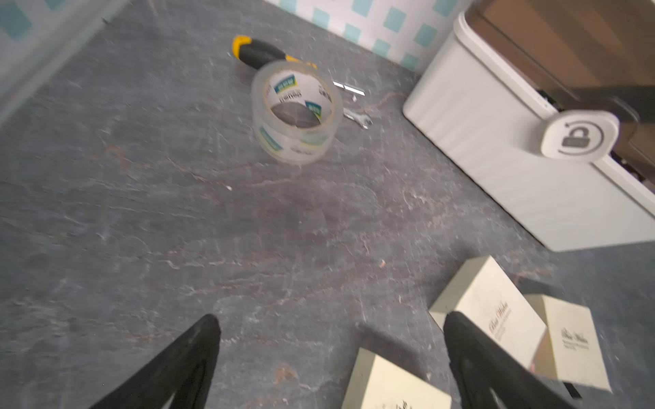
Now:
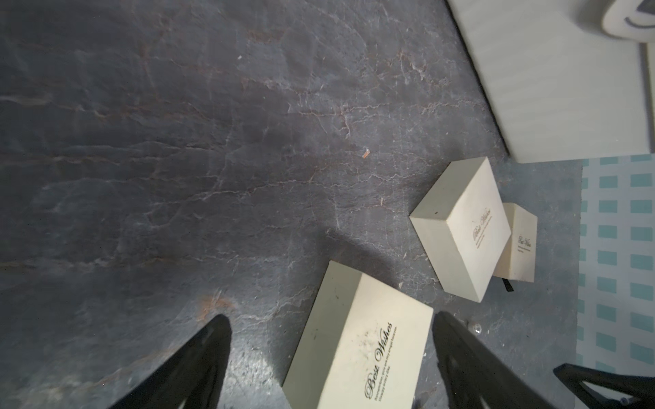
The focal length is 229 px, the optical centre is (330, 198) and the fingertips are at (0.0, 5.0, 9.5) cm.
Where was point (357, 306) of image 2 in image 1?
[373, 381]
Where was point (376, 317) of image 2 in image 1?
[391, 393]
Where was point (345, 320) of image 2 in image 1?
[364, 392]
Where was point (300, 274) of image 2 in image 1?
[337, 356]
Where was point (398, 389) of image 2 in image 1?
out of view
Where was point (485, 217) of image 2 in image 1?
[502, 311]
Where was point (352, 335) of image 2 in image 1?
[371, 405]
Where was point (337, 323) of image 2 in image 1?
[360, 395]
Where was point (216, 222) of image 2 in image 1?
[286, 317]
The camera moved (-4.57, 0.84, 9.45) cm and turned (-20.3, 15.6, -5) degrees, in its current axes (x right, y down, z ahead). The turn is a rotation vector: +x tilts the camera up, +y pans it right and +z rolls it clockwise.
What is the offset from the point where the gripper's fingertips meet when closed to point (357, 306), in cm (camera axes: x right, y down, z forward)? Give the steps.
Match in image 1: (373, 381)
Lens distortion: small
Without the rotation = (373, 381) rotated by (20.3, -15.6, 5) degrees = (298, 273)
Parallax in x = 298 − 357 = -59 px
Pixels from centre = 298 − 330 = -32 px
Depth = (focal length × move right − pixels from centre × move ahead) ÷ parallax = (229 × (-4.57) − (-32) × 9.45) ÷ (-59) = (-1046.53 − (-302.4)) ÷ (-59) = -744.13 ÷ (-59) = 12.6 cm
Right of the camera ≈ 1.5 cm
Down from the camera ≈ 5.6 cm
Offset = (right, down, depth) − fingertips = (1.5, 5.6, 12.6) − (0.0, 5.0, 9.5) = (1.5, 0.6, 3.1) cm
Would the fingertips close on that exact spot? no
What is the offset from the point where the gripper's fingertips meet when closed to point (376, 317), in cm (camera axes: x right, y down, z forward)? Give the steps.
Match in image 1: (391, 393)
Lens distortion: small
Without the rotation = (391, 393) rotated by (20.3, -15.6, 5) degrees = (311, 280)
Parallax in x = 311 − 376 = -65 px
Pixels from centre = 311 − 330 = -19 px
Depth = (focal length × move right − pixels from centre × move ahead) ÷ parallax = (229 × (-4.57) − (-19) × 9.45) ÷ (-65) = (-1046.53 − (-179.55)) ÷ (-65) = -866.98 ÷ (-65) = 13.3 cm
Right of the camera ≈ 2.7 cm
Down from the camera ≈ 6.5 cm
Offset = (right, down, depth) − fingertips = (2.7, 6.5, 13.3) − (0.0, 5.0, 9.5) = (2.7, 1.5, 3.8) cm
Would the fingertips close on that exact spot? no
